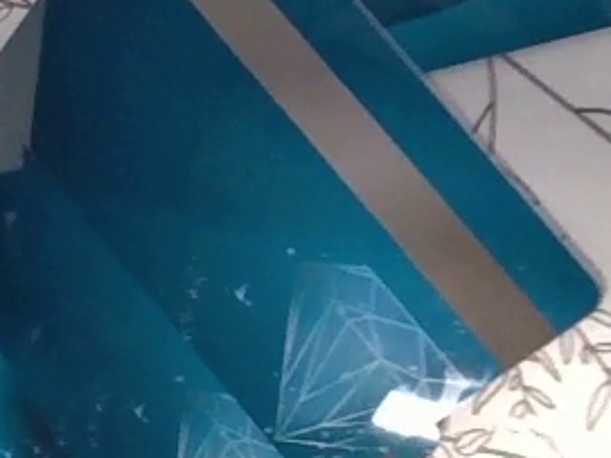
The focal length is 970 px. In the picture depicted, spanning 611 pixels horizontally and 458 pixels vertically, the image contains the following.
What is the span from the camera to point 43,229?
0.158 metres

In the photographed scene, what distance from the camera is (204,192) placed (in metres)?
0.144

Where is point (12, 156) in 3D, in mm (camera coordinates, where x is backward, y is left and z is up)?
(-157, 48, 12)

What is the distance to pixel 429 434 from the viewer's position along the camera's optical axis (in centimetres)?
13.9

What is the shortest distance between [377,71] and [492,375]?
0.043 meters

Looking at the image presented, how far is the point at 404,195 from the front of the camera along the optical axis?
133 mm

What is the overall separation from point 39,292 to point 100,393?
0.066 ft

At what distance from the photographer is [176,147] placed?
5.68 inches

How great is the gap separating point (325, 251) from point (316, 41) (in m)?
0.029

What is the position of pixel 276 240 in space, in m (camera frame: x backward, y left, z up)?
(-0.141, 0.005, -0.002)

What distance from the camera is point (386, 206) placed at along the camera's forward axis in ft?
0.439

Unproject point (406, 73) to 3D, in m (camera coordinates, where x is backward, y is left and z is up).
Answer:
(-0.129, -0.013, 0.020)

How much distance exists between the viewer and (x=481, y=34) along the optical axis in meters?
0.124

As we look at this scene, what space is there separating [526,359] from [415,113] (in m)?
0.036

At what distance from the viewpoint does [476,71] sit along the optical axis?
0.126 metres

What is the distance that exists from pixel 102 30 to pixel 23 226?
0.120 feet

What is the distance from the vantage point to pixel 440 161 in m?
0.130
